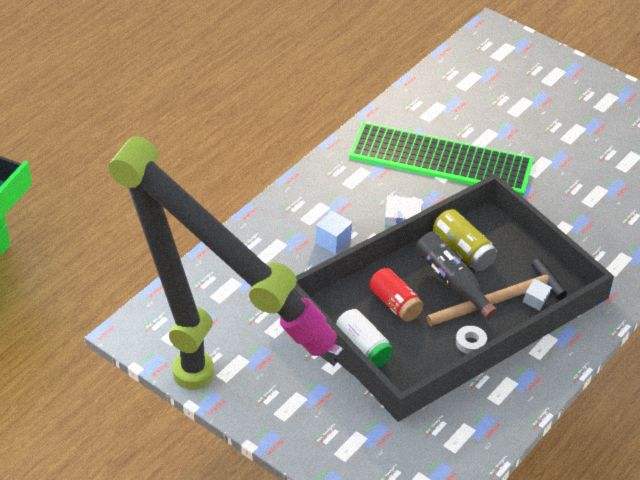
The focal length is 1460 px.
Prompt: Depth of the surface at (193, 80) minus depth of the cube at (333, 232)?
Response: 1.59 m

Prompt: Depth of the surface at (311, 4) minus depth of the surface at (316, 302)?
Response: 1.97 m

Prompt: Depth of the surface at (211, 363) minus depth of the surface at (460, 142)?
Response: -0.53 m

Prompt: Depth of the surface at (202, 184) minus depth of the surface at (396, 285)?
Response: 1.35 m

